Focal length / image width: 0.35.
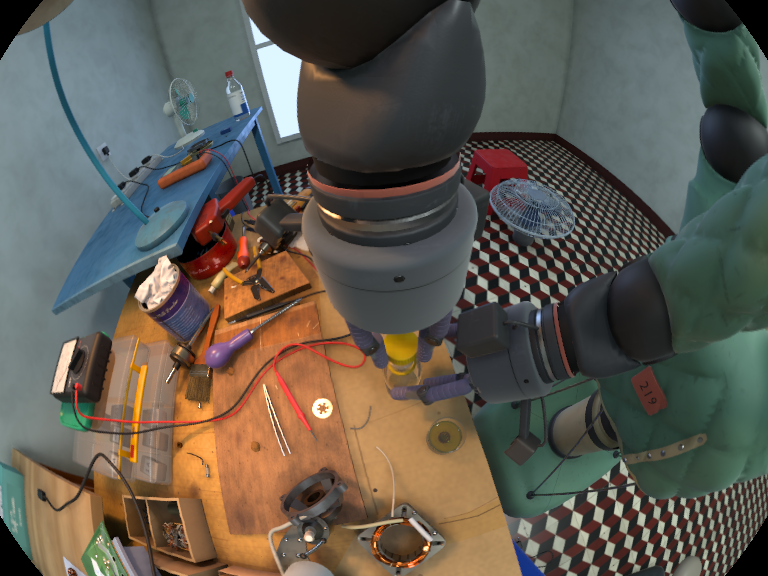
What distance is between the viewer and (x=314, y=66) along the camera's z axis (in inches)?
2.87

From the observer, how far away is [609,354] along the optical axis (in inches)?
5.44

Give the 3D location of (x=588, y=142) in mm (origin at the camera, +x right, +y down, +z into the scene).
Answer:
(2078, -1479, 1892)

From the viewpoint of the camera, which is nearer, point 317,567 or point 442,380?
point 317,567

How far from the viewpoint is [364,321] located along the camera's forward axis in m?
0.129

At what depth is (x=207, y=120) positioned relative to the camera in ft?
5.075

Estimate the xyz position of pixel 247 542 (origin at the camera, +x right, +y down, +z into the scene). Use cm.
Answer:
(-17.7, 33.1, 20.4)

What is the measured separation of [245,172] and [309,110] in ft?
8.144

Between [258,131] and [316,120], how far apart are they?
1.419 meters

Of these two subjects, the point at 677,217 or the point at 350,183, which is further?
the point at 677,217

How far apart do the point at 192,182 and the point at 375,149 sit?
0.724 m

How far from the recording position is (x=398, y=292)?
4.18 inches

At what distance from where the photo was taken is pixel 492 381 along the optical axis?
0.187 m

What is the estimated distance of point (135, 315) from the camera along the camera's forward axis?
453mm

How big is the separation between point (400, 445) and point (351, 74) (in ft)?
1.123

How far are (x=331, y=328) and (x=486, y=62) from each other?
8.468ft

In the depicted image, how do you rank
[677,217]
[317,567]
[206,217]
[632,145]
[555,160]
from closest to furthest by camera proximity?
[317,567] < [206,217] < [677,217] < [632,145] < [555,160]

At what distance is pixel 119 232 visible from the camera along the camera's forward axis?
468mm

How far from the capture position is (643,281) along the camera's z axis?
0.115 metres

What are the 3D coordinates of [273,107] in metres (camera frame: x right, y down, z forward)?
(-0.870, -1.421, 1.663)

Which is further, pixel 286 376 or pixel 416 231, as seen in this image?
pixel 286 376

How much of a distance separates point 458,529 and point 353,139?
365mm

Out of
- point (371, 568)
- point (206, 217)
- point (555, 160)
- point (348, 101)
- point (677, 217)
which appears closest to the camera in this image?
point (348, 101)
